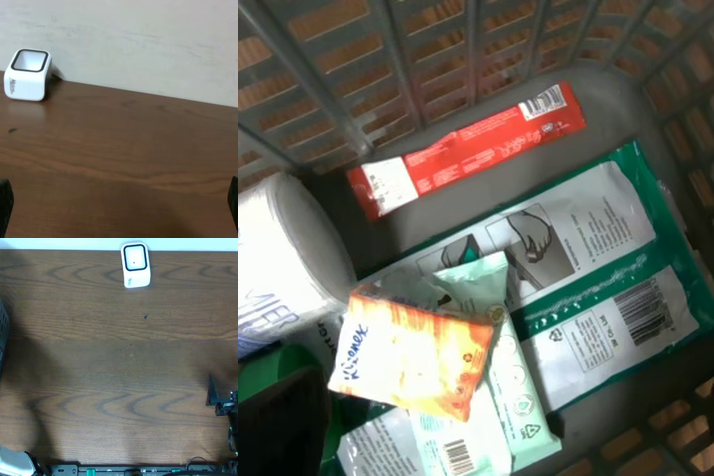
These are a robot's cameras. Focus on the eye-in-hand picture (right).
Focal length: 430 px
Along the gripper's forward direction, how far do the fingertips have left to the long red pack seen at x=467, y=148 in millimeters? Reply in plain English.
201 mm along the approach axis.

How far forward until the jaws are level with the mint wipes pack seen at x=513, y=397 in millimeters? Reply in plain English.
Around 115 mm to go.

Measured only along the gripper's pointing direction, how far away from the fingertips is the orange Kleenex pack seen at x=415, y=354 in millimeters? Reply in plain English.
I'd say 95 mm.

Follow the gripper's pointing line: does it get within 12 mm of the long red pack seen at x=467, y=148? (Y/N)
N

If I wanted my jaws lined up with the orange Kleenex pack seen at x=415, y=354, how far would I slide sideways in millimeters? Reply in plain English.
About 49 mm left.

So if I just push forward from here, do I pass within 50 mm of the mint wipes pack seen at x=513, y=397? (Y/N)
N

